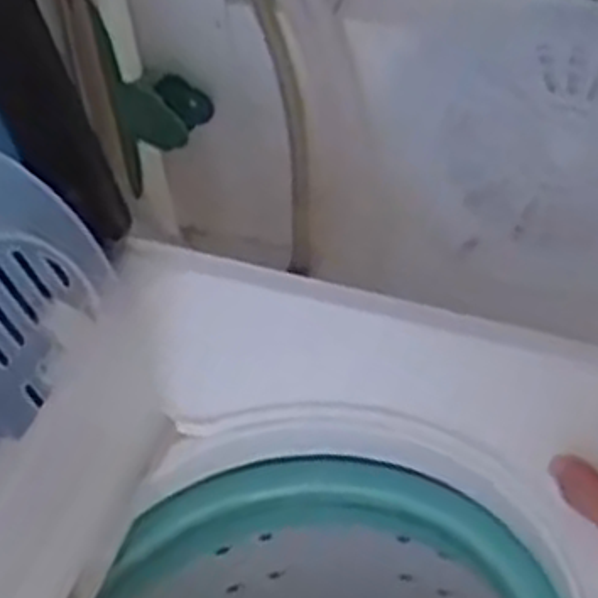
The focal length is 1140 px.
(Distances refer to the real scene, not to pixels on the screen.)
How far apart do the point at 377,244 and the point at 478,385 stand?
33.8 centimetres

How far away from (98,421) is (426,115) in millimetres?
343

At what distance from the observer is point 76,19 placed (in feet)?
2.65

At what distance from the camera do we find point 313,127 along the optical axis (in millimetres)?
850

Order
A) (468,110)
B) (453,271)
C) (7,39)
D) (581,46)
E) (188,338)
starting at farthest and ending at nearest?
(453,271) > (468,110) > (581,46) > (188,338) > (7,39)

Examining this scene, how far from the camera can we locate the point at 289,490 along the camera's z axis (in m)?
0.63

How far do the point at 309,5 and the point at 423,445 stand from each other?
1.119ft

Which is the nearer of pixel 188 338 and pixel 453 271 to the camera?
pixel 188 338

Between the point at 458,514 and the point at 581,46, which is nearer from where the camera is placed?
the point at 458,514

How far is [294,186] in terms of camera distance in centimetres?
89.4

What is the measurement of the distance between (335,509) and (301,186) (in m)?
0.32

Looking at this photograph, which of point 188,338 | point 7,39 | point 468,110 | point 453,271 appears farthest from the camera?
point 453,271

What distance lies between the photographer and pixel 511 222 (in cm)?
86.2

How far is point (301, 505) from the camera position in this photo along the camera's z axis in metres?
0.64

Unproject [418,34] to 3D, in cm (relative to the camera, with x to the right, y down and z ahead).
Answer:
(8.0, -17.7, 76.6)

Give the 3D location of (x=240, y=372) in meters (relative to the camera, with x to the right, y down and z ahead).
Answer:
(-0.030, 0.039, 0.614)

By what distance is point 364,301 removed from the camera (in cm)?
61.1

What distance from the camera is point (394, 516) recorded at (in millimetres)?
629

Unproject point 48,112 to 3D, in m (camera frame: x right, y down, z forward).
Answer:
(-0.121, -0.091, 0.582)

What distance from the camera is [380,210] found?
887mm

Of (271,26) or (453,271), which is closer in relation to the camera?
(271,26)

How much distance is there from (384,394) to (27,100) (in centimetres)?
22.8

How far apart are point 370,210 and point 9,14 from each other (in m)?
0.39
